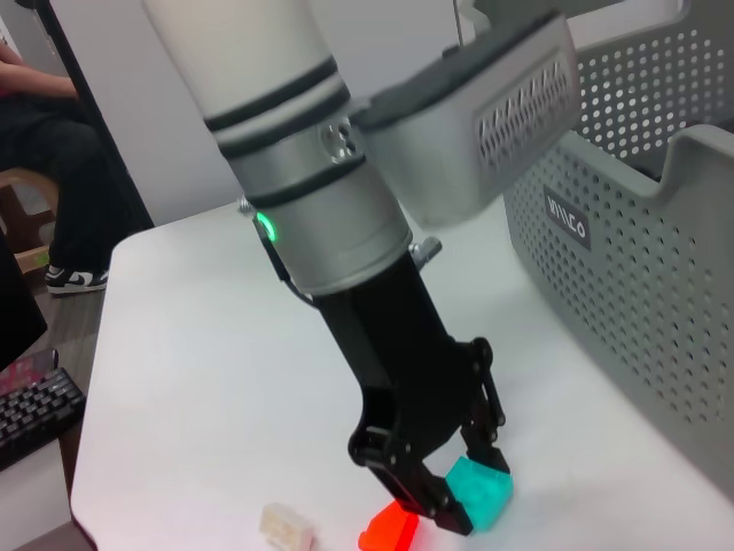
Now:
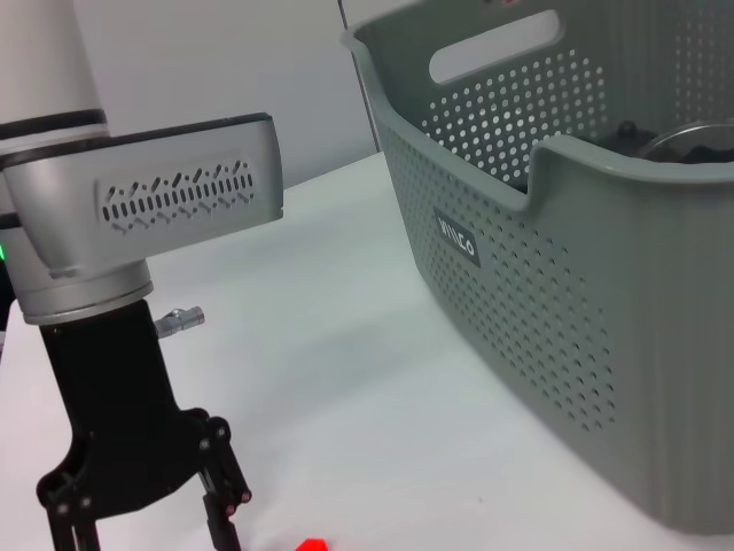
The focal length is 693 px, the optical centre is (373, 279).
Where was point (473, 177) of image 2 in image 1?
[596, 158]
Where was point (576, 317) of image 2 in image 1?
[695, 309]
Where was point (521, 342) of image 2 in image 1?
[627, 329]
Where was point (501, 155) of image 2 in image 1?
[609, 134]
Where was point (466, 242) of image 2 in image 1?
[577, 224]
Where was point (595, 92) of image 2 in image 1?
[714, 75]
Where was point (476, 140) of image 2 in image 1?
[585, 117]
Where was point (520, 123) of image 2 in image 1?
[632, 102]
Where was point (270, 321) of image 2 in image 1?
hidden
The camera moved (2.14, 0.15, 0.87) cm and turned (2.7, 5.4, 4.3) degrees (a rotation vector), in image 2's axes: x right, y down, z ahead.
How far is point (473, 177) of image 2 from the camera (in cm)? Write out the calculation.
In image 1: (596, 158)
Lens distortion: small
Corrected for the turn = (596, 158) rotated by (-2.7, -5.4, -4.3) degrees = (516, 181)
Parallax in x = 516 - 473 = 43 px
Pixels from centre = 516 - 373 = 143 px
Depth = (focal length * move right - pixels from centre * move ahead) / parallax = (693 * 2.14 - 143 * 0.87) / 43 = (1483.02 - 124.41) / 43 = 1358.61 / 43 = 31.6 cm
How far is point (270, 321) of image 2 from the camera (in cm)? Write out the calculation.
In image 1: hidden, so can't triangulate
Depth by eye: about 55.0 cm
